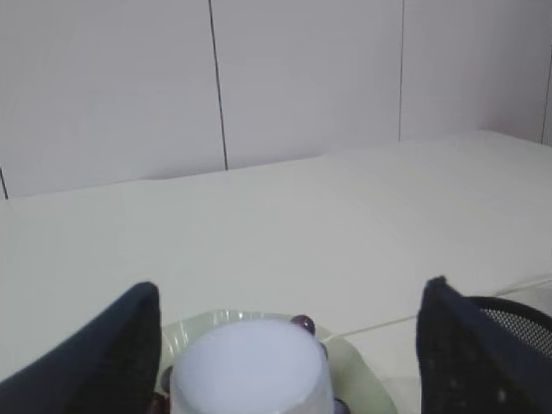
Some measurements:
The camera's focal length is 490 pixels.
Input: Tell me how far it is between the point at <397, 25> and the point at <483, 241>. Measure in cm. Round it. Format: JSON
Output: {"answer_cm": 57}
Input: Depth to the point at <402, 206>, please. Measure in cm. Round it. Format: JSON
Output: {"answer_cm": 74}
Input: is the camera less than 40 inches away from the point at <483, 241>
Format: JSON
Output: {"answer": true}
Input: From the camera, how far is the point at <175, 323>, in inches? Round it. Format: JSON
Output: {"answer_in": 16}
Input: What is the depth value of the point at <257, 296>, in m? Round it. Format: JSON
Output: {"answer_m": 0.53}
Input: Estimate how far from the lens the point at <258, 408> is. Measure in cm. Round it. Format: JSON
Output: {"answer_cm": 11}
